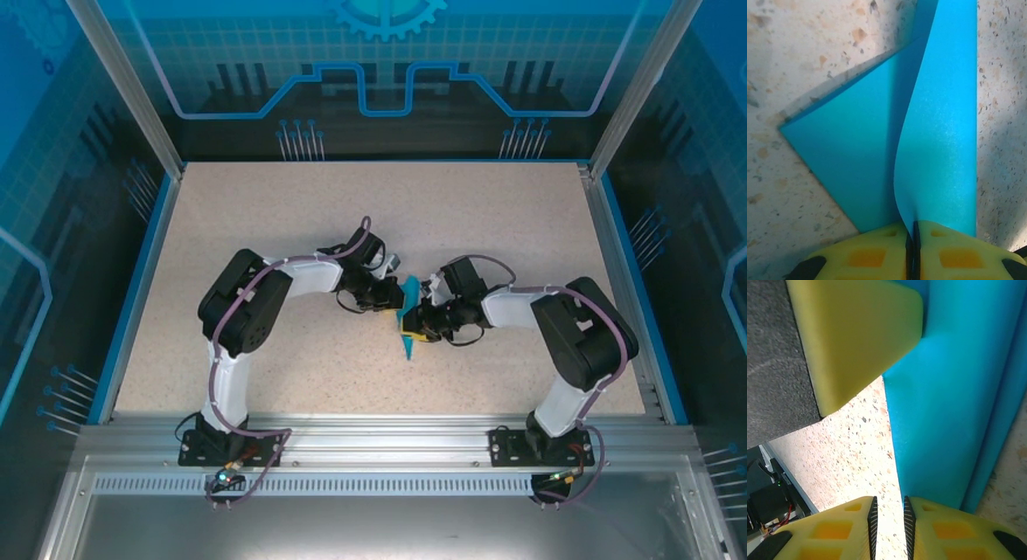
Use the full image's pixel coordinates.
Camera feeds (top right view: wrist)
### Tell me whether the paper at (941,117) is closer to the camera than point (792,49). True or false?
False

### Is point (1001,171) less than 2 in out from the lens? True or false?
False

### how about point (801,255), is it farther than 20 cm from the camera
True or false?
False

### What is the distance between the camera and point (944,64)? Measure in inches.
3.1 in

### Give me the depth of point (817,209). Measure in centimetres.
6.9 cm

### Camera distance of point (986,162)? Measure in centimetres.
11.5 cm

